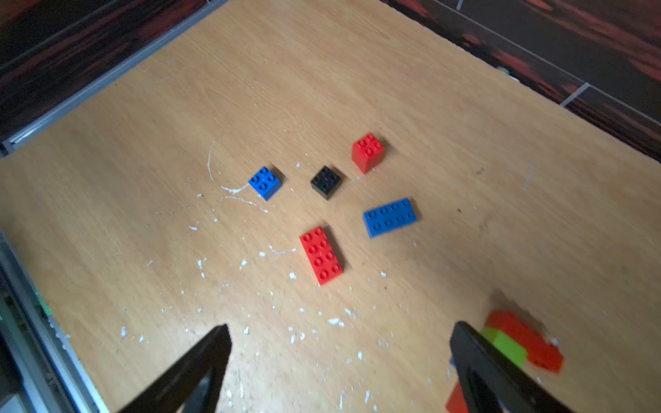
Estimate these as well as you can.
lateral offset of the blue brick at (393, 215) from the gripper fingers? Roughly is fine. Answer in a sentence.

I need to move sideways to line up with the blue brick at (393, 215), and the move is 7 cm right.

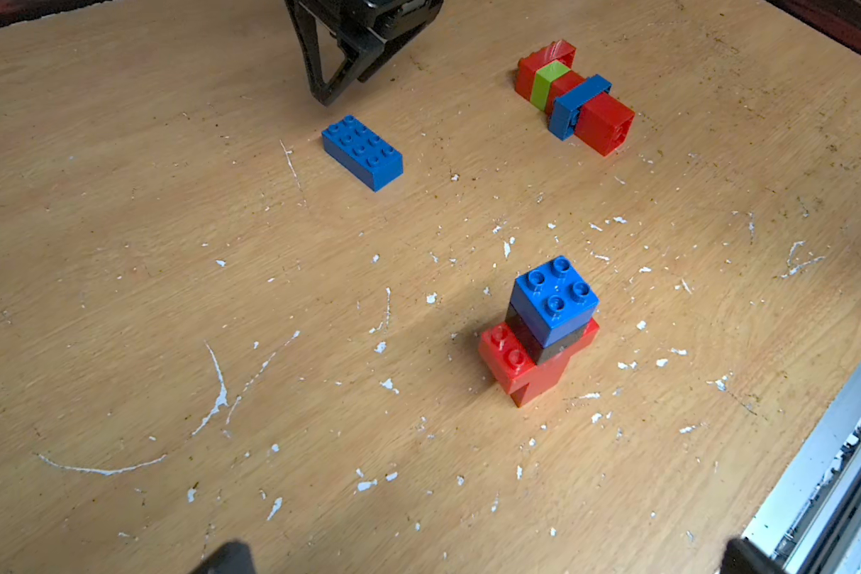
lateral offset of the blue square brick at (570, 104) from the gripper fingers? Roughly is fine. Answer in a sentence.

I need to move sideways to line up with the blue square brick at (570, 104), and the move is 9 cm right.

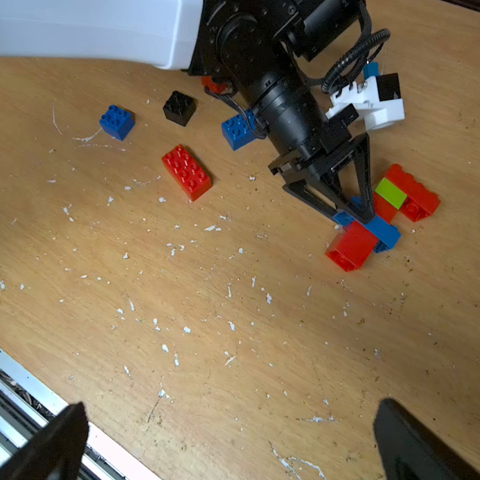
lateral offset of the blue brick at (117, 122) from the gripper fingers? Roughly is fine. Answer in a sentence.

I need to move sideways to line up with the blue brick at (117, 122), and the move is 14 cm left.

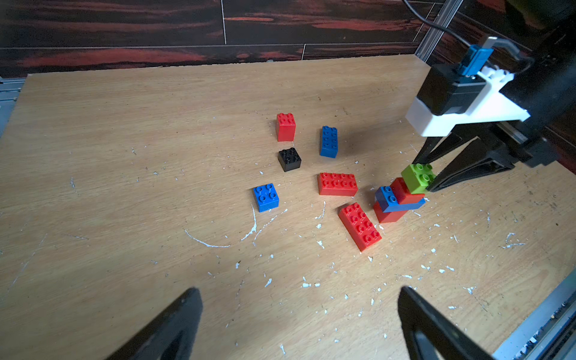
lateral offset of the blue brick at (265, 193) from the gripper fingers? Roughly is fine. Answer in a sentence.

I need to move sideways to line up with the blue brick at (265, 193), and the move is 4 cm left.

